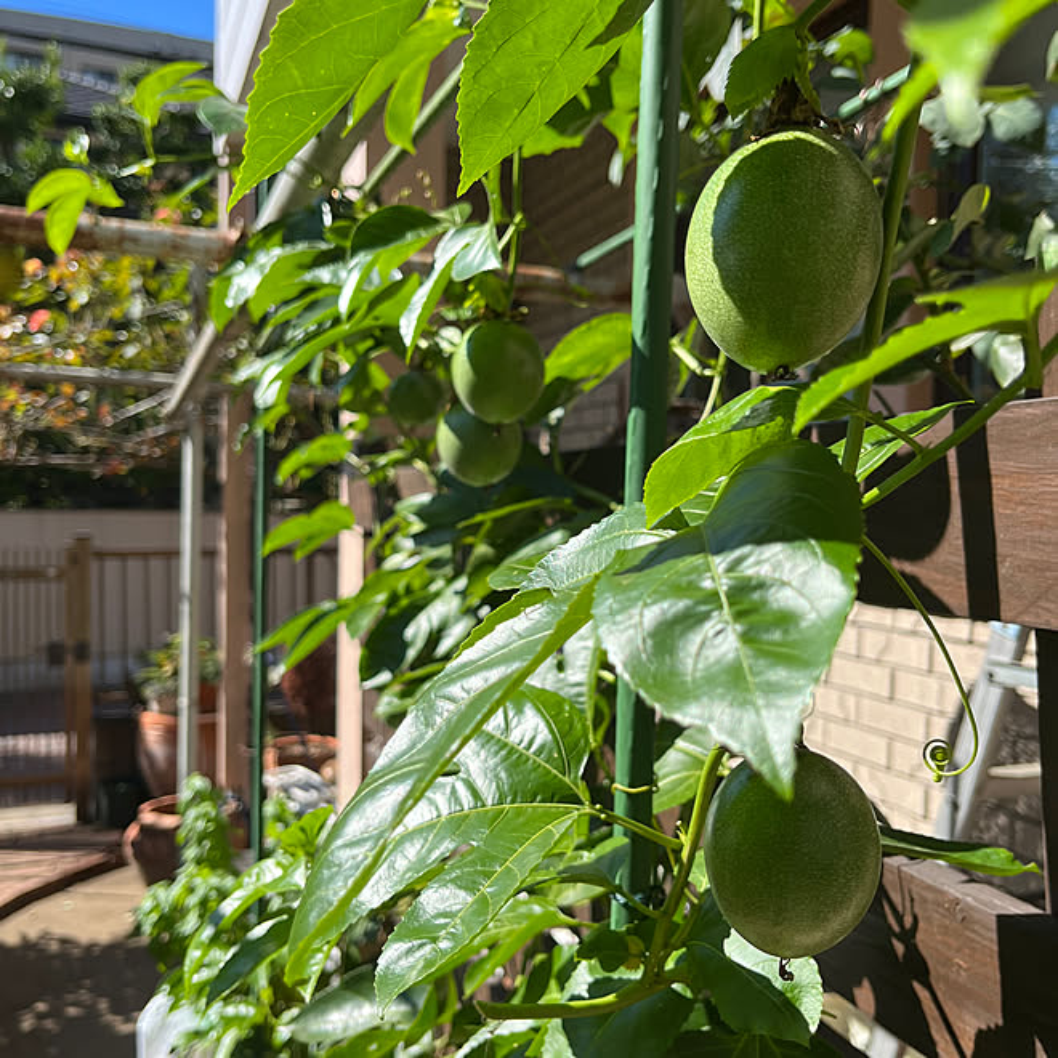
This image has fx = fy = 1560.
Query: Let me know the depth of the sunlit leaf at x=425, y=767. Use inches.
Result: 14.8 in
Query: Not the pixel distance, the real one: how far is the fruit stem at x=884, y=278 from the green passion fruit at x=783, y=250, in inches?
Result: 1.3 in
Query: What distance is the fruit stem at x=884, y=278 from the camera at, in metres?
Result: 0.426 m
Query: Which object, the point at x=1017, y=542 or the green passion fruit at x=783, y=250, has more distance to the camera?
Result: the point at x=1017, y=542
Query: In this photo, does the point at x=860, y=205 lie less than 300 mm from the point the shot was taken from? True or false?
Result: false
